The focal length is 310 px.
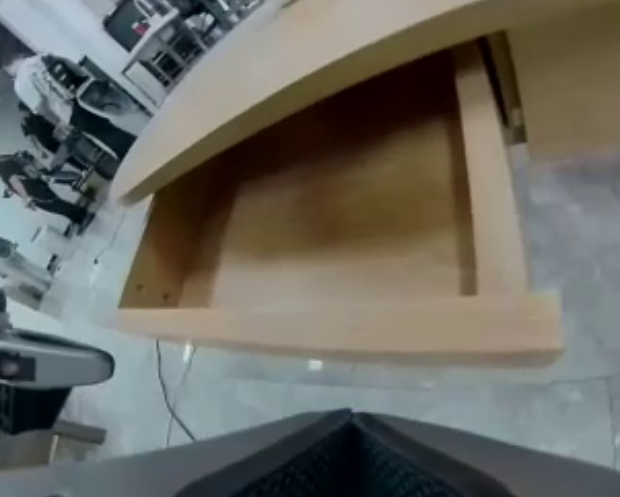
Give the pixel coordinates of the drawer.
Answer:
[349, 330]

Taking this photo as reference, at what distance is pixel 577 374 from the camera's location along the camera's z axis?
331mm

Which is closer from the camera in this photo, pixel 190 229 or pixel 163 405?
pixel 190 229

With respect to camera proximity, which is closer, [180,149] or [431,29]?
[431,29]

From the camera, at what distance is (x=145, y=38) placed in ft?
7.897

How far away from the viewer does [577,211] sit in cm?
43.1

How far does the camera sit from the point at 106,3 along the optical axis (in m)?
3.374

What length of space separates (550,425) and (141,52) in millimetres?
3681

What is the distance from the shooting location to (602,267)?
14.47 inches

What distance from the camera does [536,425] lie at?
1.105 feet

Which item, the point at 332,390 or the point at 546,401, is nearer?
the point at 546,401

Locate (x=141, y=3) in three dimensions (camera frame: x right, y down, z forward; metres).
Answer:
(-1.740, -2.413, 2.422)

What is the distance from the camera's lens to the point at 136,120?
132.88 inches

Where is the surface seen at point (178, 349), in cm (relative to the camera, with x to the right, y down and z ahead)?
(-43.9, 33.1, 96.4)

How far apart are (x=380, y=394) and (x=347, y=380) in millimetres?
76

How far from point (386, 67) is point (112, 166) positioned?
15.939 feet

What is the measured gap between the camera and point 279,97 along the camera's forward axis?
0.159 metres

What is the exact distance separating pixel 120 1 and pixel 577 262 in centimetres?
429.6
